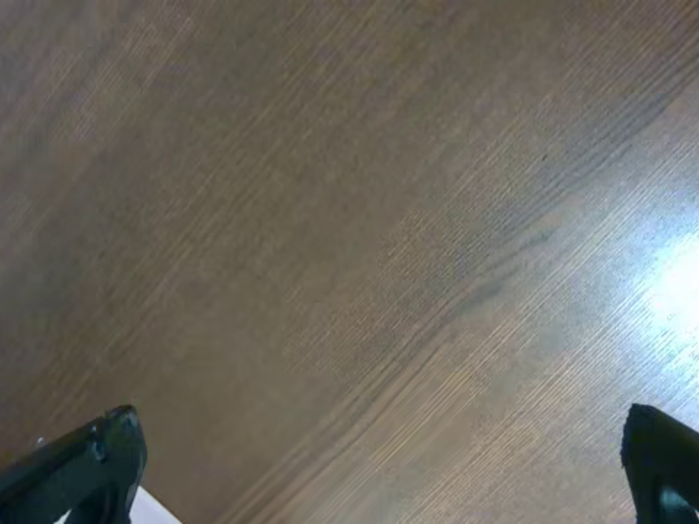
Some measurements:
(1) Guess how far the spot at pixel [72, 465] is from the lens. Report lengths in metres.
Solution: 0.076
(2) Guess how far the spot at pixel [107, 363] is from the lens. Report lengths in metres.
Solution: 0.356
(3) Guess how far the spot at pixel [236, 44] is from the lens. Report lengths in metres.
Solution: 0.323
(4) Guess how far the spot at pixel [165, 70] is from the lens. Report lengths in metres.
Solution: 0.330
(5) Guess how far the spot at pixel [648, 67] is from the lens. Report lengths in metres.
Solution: 0.297
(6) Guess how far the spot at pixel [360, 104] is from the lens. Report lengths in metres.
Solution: 0.319
